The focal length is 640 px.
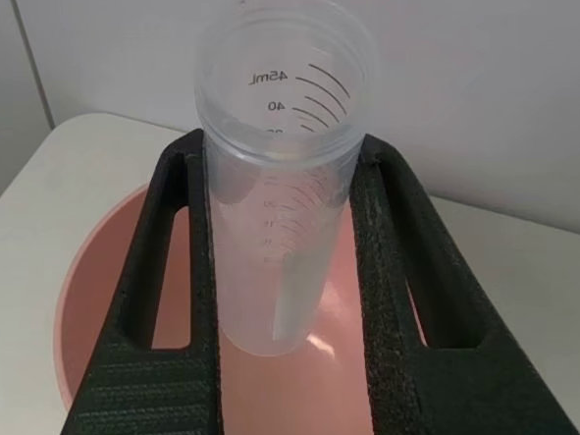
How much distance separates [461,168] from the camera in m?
0.349

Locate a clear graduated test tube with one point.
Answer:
(282, 218)

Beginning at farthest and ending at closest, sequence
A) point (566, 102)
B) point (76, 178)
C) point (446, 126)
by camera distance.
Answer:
point (76, 178) → point (446, 126) → point (566, 102)

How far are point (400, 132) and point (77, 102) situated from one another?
7.92 inches

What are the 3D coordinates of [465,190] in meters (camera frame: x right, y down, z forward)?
(0.096, -0.015, 0.361)

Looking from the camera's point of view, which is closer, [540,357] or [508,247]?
[540,357]

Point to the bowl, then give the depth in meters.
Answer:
(292, 416), 0.280 meters

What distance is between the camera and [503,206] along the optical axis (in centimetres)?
36.2

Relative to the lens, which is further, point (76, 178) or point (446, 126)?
point (76, 178)

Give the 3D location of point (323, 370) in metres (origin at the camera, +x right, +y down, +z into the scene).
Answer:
(0.014, 0.068, 0.292)

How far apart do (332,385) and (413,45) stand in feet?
0.519

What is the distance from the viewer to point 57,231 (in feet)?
1.127

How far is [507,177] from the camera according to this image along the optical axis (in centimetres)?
34.4

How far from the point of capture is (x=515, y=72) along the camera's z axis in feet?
0.959

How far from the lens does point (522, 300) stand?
32.8cm

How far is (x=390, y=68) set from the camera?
30.8 cm

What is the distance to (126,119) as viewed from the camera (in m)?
0.389

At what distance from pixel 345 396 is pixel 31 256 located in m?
0.180

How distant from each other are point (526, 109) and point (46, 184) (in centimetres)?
26.1
